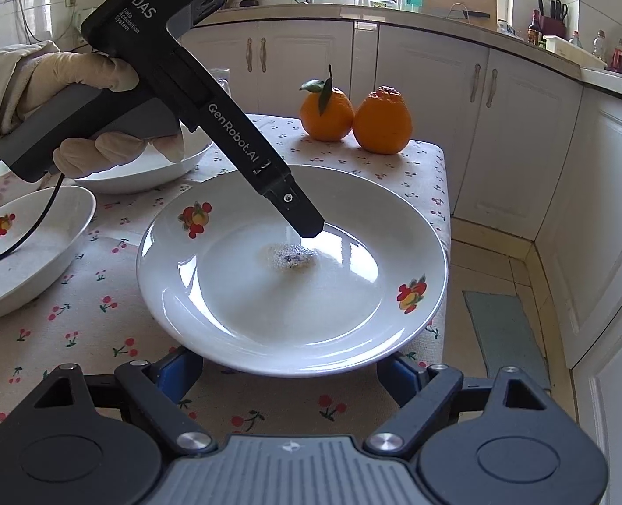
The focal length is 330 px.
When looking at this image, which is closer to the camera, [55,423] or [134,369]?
[55,423]

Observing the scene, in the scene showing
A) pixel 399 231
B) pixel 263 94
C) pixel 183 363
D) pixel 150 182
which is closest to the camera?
pixel 183 363

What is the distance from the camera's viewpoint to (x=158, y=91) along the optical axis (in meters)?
0.133

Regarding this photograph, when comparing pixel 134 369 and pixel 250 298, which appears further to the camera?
pixel 250 298

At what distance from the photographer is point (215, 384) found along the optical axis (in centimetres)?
14.4

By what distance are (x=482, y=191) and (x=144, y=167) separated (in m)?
1.133

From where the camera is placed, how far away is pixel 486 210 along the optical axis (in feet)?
3.702

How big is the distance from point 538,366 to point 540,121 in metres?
0.804

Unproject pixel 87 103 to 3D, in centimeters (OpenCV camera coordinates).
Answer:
(-12.1, -8.5, 13.5)

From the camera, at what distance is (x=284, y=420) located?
133 mm

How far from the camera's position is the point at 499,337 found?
0.847 m

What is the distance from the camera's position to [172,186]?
313 mm

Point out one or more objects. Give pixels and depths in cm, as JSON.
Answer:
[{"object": "plate", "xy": [293, 277], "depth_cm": 17.7}]

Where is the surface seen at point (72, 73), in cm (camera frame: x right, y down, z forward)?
(-12.5, -9.9, 11.9)

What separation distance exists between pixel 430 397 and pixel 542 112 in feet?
3.955

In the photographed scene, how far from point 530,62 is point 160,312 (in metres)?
1.213

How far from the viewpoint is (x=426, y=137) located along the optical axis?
1071 millimetres

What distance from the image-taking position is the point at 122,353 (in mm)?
152
